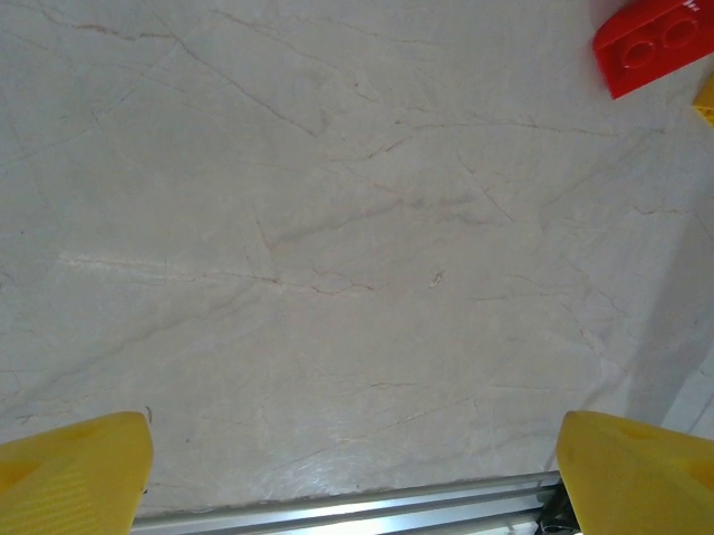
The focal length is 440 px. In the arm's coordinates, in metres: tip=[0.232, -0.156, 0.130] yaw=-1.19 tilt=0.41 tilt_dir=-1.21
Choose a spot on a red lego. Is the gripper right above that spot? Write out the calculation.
Red lego: pixel (653, 38)
Where the gripper would land: (243, 242)
Gap right in the image ≈ 0.189 m
Gap up in the image ≈ 0.078 m
Image right, in the arm's axes = (cos(yaw), sin(yaw)) = (cos(-1.19), sin(-1.19)) = (0.372, -0.928)
Image up, in the arm's axes = (-sin(yaw), cos(yaw)) = (0.928, 0.372)
Move = gap right × image right + gap up × image up = 0.189 × (0.372, -0.928) + 0.078 × (0.928, 0.372) = (0.143, -0.146) m
Target = tip + move = (0.232, -0.156) + (0.143, -0.146) = (0.375, -0.302) m
Length of the move = √(0.143² + (-0.146)²) = 0.204 m
Lined up (within 0.02 m)? 0.204 ≥ 0.02, so no
